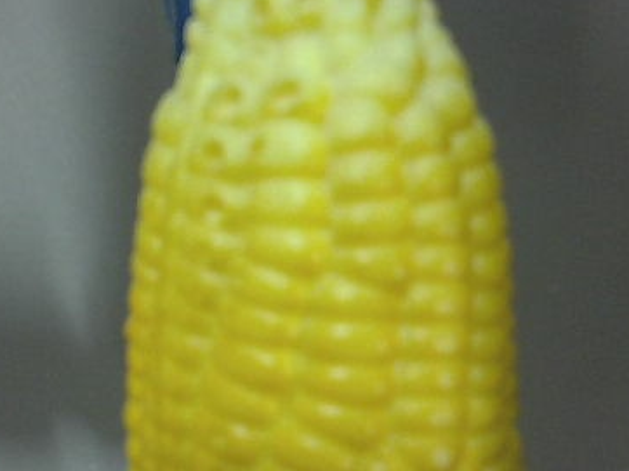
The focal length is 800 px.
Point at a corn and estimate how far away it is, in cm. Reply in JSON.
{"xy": [325, 449], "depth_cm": 8.6}
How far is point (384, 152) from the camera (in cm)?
8.7
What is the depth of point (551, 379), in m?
0.162
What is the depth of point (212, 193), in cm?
9.0
